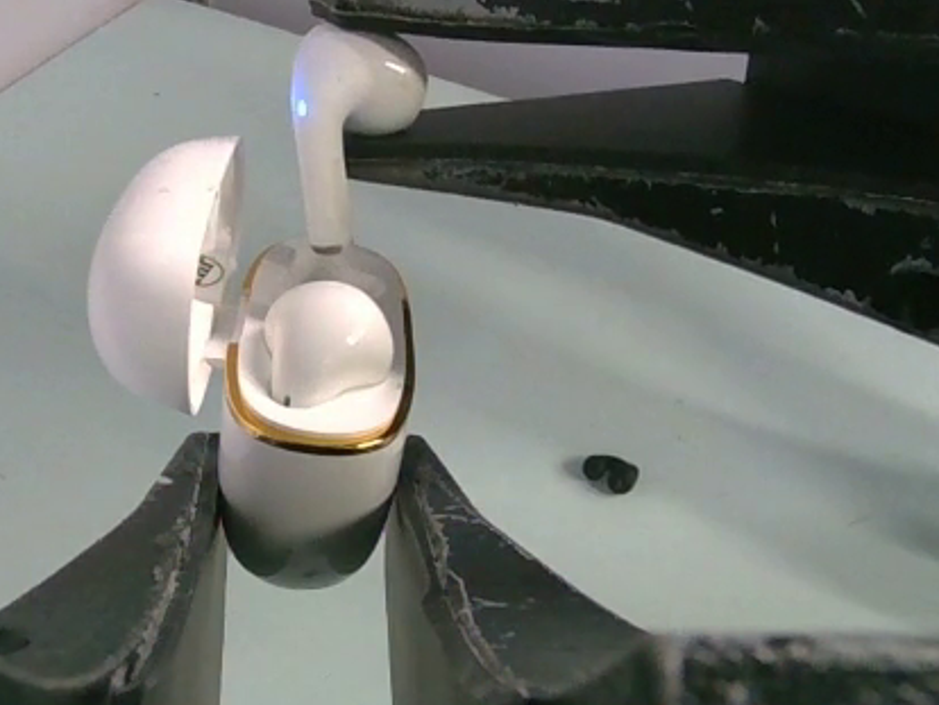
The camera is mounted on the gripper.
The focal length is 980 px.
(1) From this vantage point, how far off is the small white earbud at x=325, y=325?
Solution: About 11.3 cm.
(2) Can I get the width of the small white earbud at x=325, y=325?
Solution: About 1.5 cm.
